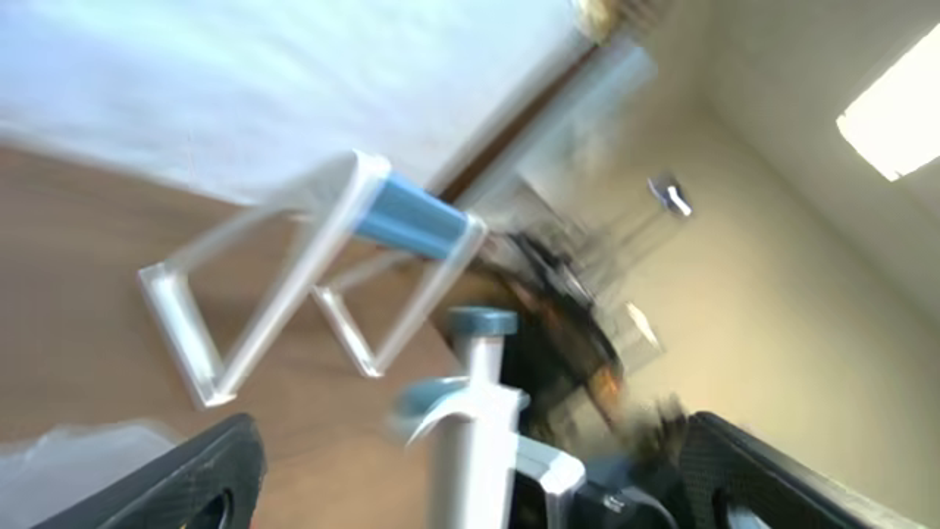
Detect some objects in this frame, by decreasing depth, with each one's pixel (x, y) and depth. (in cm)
ceiling light: [893, 125], 187.9 cm
clear plastic bag: [40, 478], 31.4 cm

